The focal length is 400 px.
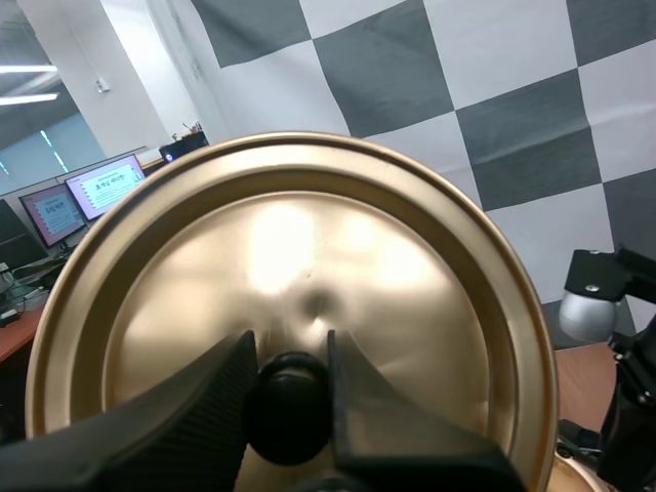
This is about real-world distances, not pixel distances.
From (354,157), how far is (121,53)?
493.9 centimetres

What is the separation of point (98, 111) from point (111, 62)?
576 mm

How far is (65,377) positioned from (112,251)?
4.6 cm

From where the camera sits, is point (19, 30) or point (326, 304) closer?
point (326, 304)

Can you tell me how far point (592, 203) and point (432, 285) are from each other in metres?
0.516

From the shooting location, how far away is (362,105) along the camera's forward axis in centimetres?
57.2

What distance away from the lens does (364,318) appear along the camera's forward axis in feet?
0.480

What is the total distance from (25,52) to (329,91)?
537.5 cm

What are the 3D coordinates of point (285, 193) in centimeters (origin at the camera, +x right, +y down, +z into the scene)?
(-1.9, -2.0, 15.6)

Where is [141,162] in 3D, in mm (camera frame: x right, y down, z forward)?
(-2058, -882, 4222)

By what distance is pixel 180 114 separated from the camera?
4.552 metres

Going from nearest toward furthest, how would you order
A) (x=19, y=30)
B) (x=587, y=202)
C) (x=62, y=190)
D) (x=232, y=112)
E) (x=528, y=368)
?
1. (x=528, y=368)
2. (x=587, y=202)
3. (x=232, y=112)
4. (x=62, y=190)
5. (x=19, y=30)

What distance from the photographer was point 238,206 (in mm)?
154

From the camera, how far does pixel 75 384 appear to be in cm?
13.8

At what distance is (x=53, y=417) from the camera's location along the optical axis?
0.135 m

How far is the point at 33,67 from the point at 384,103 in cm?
539.3

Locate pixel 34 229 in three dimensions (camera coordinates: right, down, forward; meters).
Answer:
(-1.999, -0.107, 2.621)

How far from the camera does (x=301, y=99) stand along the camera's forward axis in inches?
23.22

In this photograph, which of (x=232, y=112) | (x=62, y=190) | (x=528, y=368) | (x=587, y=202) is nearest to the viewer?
(x=528, y=368)

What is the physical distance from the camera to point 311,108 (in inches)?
23.26

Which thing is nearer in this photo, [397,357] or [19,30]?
[397,357]

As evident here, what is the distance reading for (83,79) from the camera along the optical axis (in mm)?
4307

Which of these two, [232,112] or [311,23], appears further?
[232,112]
